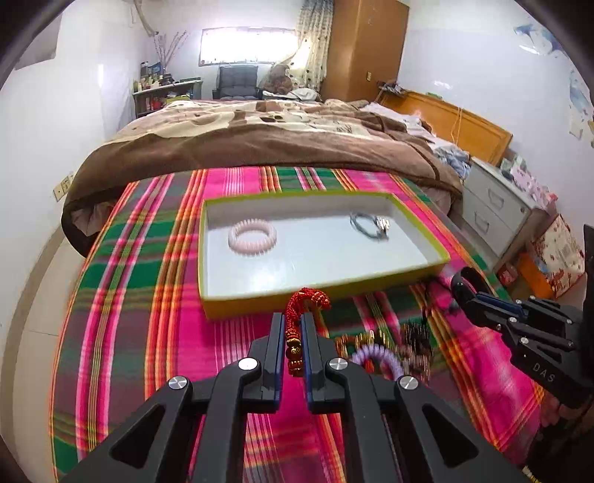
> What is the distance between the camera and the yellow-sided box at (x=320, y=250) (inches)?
approximately 10.3 inches
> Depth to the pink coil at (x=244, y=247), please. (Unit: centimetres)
approximately 24.7 centimetres
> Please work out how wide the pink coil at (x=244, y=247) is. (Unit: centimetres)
approximately 5.6 centimetres
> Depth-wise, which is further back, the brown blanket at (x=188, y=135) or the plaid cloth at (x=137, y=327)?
the brown blanket
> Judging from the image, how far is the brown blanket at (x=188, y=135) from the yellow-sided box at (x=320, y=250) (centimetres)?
approximately 71.0 centimetres
